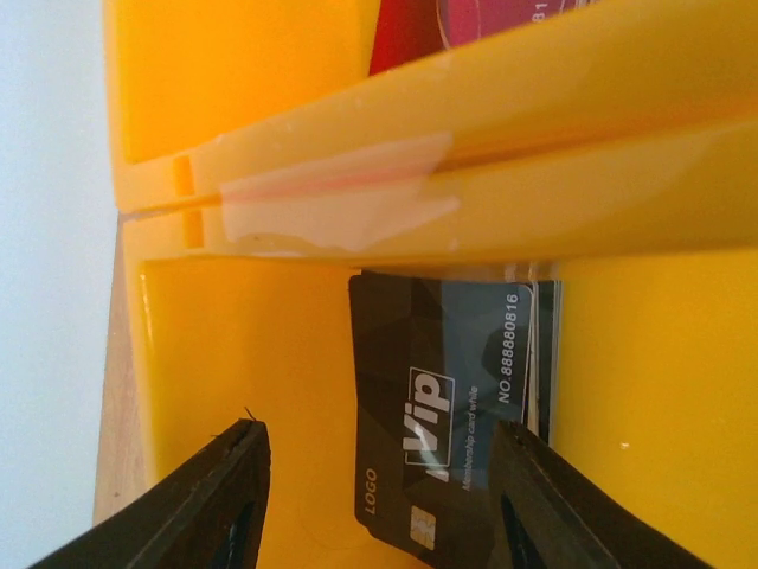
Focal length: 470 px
State the distance between the gripper fingertips and the dark grey-black card @ (456, 397).
A: 5.1 cm
B: 3.5 cm
C: 7.6 cm
-> B
